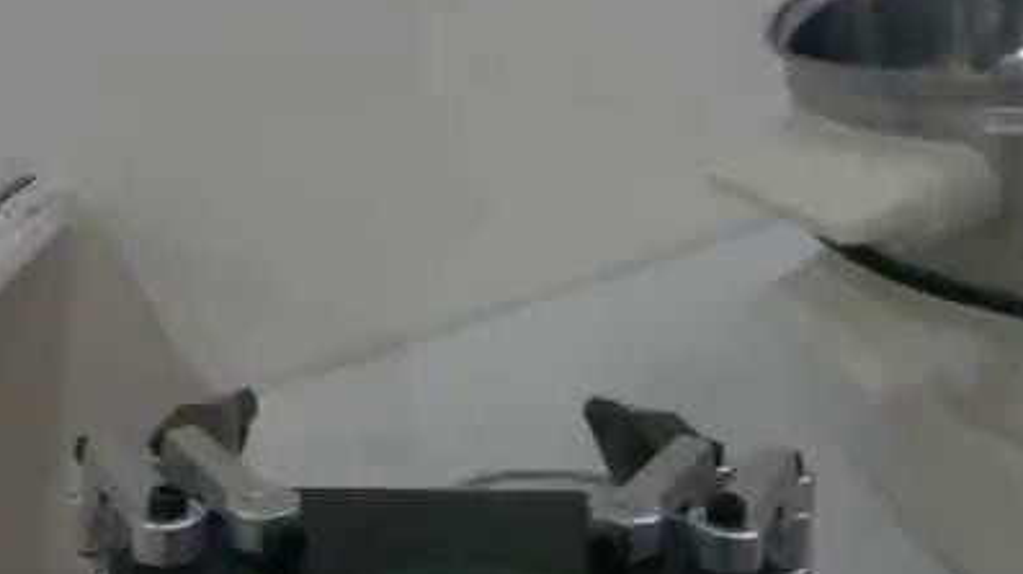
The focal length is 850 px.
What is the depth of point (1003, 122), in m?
0.224
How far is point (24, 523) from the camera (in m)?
0.725
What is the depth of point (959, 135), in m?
0.235
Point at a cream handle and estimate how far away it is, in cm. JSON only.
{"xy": [869, 186], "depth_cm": 24.4}
